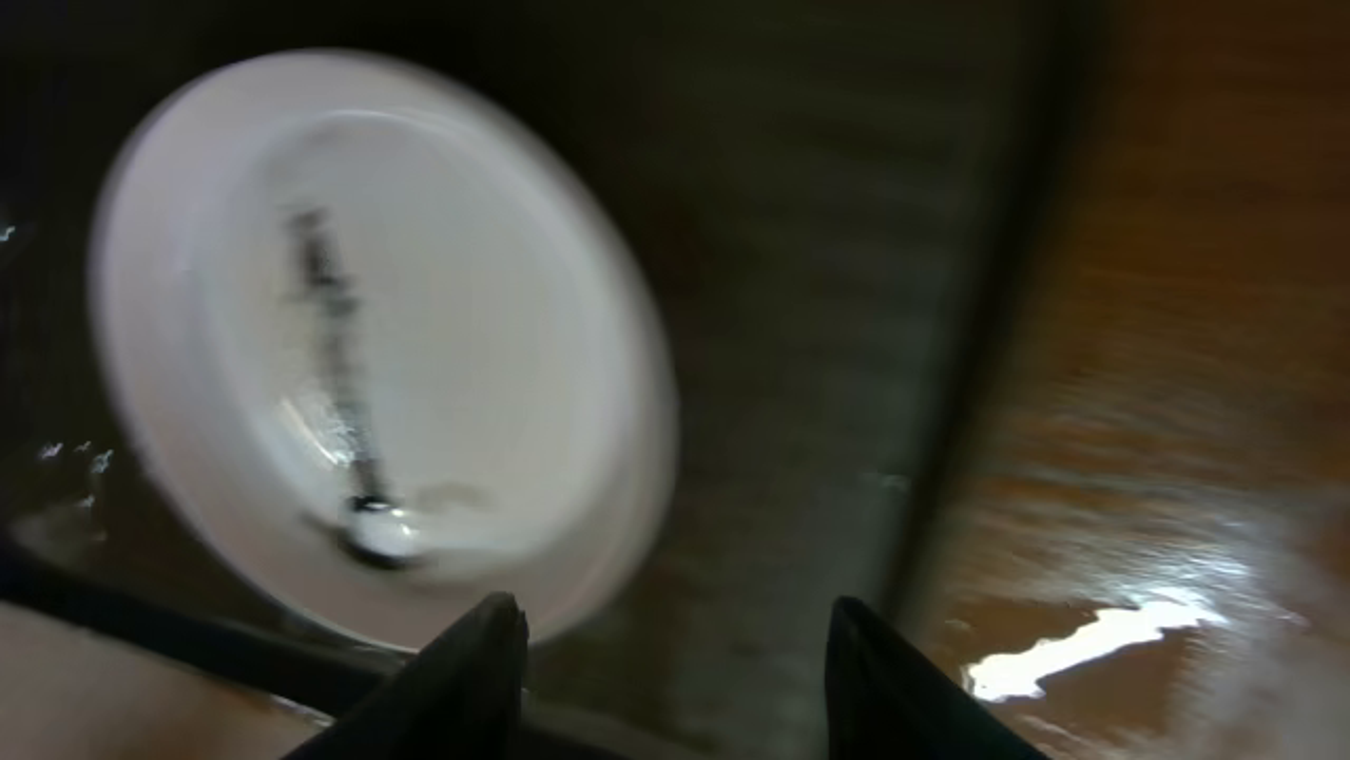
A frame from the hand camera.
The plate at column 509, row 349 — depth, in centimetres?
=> 21.3 cm
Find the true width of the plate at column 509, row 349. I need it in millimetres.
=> 207 mm
